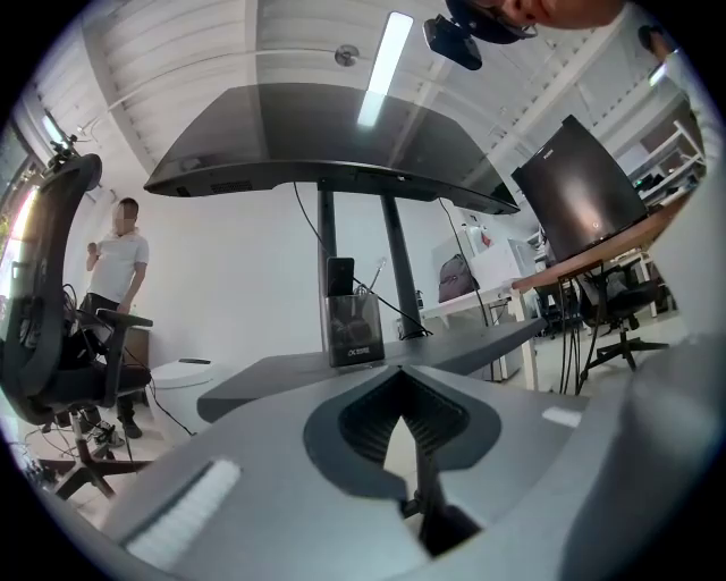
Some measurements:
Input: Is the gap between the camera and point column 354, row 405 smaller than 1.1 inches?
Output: No
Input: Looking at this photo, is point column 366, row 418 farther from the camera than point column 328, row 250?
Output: No
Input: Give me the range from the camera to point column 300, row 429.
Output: 2.0 inches
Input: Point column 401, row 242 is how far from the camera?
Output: 17.2 inches
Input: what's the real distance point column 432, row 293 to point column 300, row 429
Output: 58.0 inches
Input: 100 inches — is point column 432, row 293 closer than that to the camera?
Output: Yes
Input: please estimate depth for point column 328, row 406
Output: 2.6 inches
